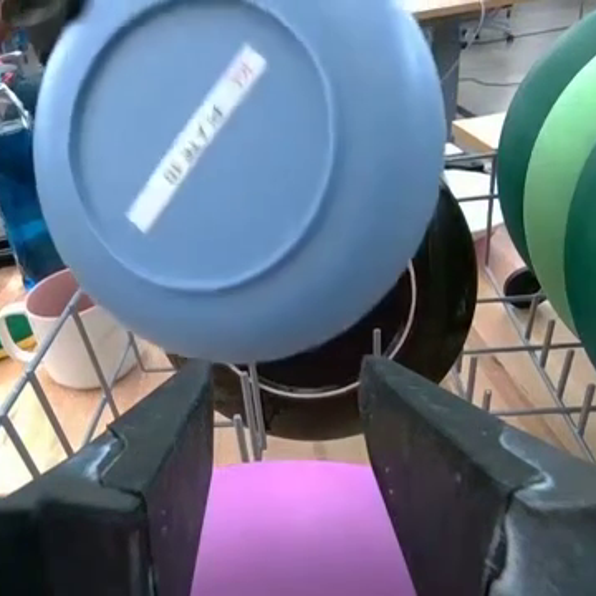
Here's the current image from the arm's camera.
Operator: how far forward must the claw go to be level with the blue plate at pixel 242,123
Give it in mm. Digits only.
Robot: 121
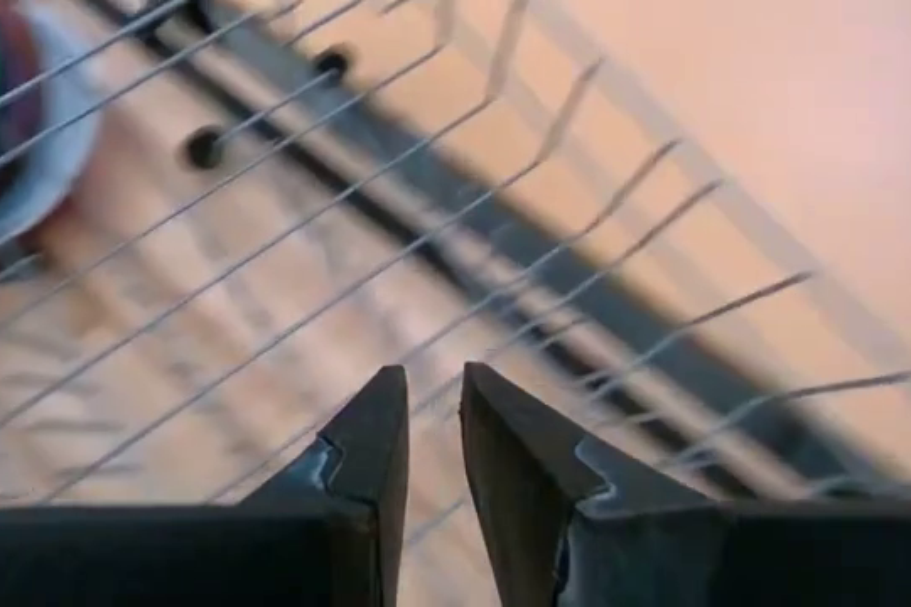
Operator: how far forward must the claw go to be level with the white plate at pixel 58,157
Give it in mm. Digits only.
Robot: 335
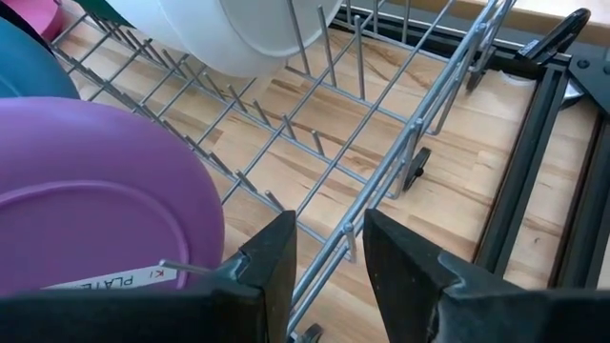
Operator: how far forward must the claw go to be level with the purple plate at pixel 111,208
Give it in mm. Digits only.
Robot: 42
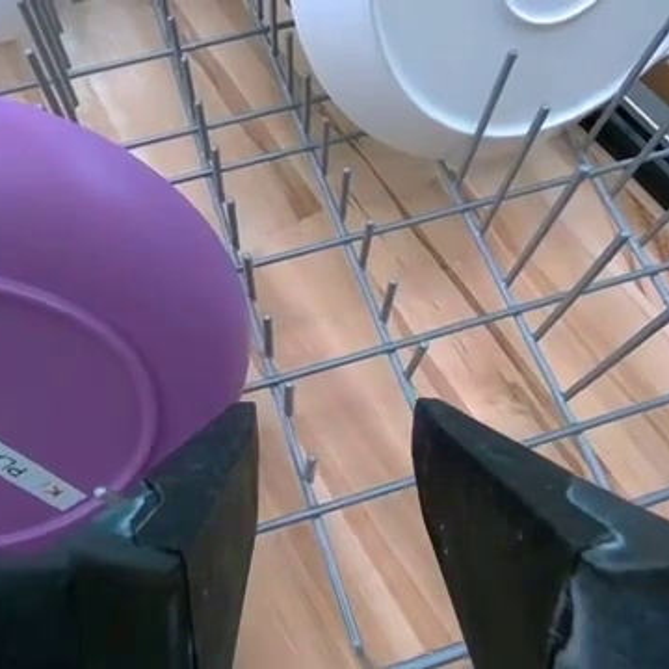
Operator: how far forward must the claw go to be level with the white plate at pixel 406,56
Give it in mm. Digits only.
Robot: 205
